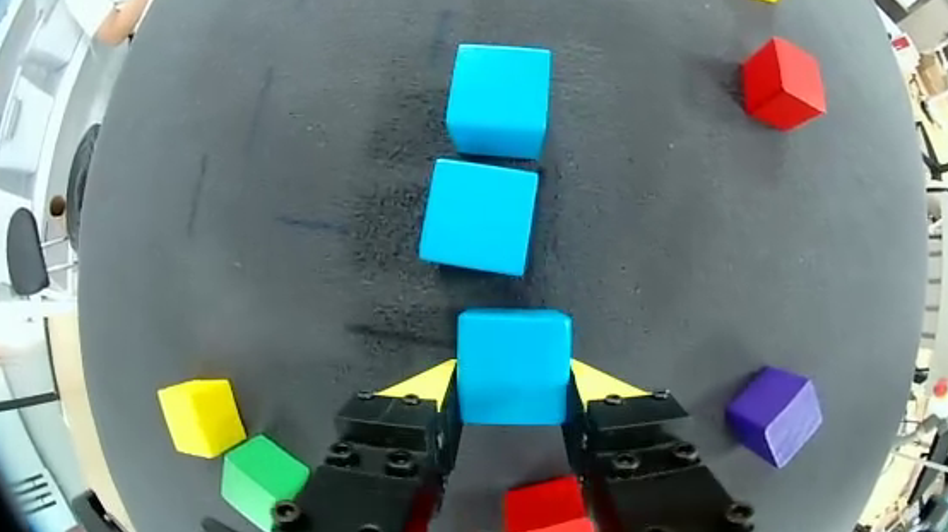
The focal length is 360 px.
If the photo were cut vertically halfway between the light-blue cube seen at (478, 224) and the green cube seen at (260, 476), would the light-blue cube seen at (478, 224) be on the right or left piece?
right

If the arm is centered on the green cube seen at (260, 476) and needs to be centered on the light-blue cube seen at (478, 224), does it move left or right in the camera view?
right

